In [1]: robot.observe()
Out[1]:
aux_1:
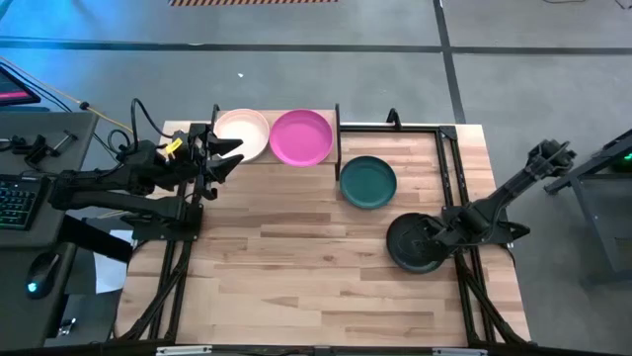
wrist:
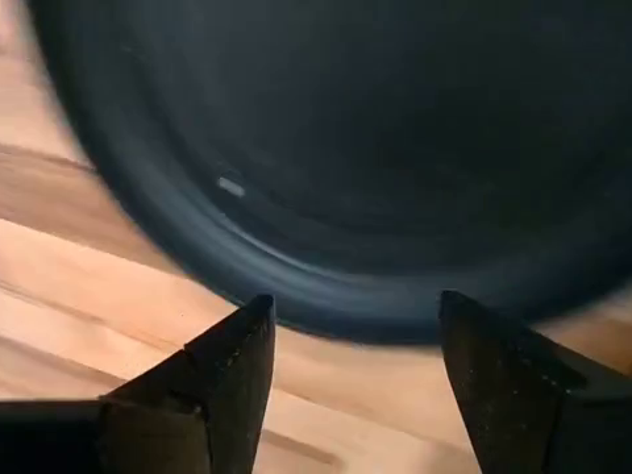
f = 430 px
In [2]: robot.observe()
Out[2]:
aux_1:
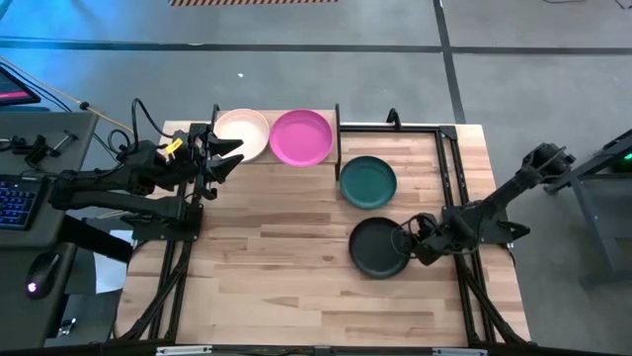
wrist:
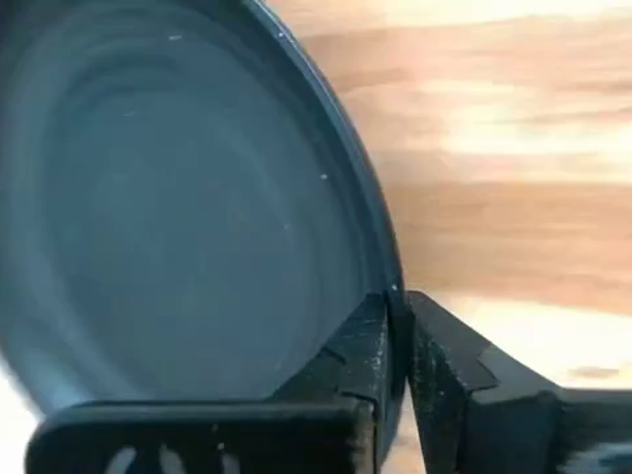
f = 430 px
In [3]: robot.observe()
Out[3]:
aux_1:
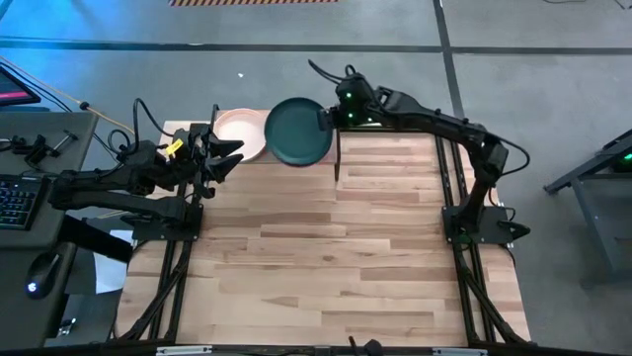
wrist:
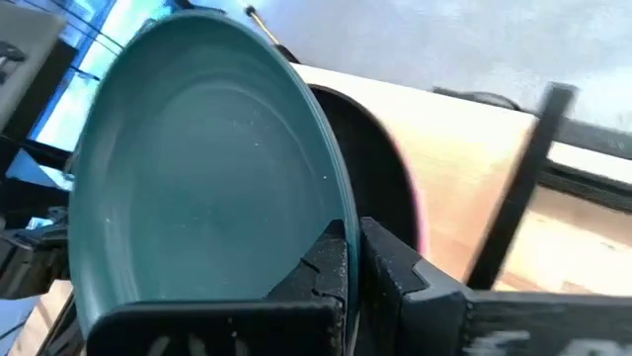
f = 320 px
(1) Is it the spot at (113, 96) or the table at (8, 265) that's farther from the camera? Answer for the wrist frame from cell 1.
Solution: The table at (8, 265)
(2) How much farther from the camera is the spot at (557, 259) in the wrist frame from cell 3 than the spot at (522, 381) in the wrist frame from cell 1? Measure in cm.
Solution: 20.5 centimetres
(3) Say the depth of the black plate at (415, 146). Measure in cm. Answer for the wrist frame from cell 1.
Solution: Around 13.3 centimetres
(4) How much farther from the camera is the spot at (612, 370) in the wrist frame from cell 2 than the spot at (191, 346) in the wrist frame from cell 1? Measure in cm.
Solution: 2.6 centimetres
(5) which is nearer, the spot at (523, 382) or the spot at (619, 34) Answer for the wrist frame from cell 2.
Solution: The spot at (523, 382)
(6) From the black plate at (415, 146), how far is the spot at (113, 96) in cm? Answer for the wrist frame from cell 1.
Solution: Around 10.4 centimetres
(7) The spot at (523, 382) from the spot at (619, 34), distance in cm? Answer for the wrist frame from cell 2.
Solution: Around 7.2 centimetres
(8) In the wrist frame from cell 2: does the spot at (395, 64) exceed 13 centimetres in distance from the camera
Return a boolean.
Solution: False
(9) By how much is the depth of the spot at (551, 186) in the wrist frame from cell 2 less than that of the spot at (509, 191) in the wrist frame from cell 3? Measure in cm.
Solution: 5.2 centimetres
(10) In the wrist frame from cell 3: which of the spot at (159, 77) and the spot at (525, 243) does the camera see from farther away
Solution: The spot at (525, 243)
